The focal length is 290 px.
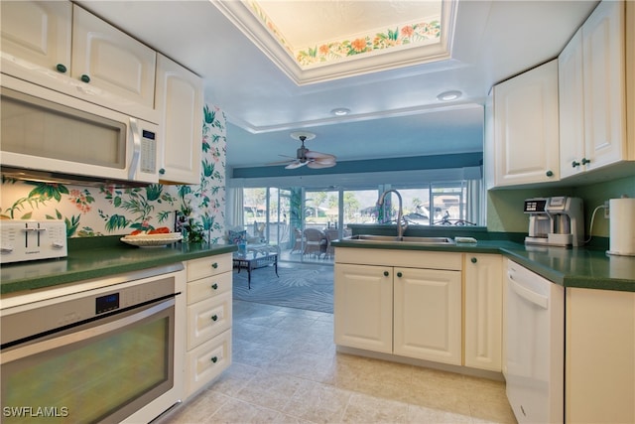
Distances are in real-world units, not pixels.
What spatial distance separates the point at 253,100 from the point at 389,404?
2456mm

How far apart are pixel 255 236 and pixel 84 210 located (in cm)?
541

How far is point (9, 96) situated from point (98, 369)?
1.10 m

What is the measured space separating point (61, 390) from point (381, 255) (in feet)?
5.75

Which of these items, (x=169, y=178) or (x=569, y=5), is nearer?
(x=569, y=5)

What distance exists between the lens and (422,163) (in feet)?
18.9

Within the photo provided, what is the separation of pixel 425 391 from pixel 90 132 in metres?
2.31

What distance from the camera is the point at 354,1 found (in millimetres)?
1757

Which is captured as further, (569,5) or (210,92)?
(210,92)

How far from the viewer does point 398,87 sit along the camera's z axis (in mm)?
2238

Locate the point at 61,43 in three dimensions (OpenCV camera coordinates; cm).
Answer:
(-115, -75, 128)

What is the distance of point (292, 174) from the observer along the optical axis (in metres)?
6.89

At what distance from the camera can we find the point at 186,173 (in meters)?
1.92

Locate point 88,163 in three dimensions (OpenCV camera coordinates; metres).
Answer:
(-1.07, -0.23, 1.34)

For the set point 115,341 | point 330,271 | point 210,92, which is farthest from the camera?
point 330,271

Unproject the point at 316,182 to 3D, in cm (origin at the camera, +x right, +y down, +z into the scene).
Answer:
(-3, -69, 660)

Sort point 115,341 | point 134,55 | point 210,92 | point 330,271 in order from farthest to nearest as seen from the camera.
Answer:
point 330,271, point 210,92, point 134,55, point 115,341

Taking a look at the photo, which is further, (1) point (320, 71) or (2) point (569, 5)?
(1) point (320, 71)

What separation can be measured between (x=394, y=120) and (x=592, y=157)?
251 cm

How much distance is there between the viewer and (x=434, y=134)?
4359 mm

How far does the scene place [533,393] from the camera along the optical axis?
3.92ft

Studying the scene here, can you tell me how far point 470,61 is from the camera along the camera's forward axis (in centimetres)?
182

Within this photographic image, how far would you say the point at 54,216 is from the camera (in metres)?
1.51
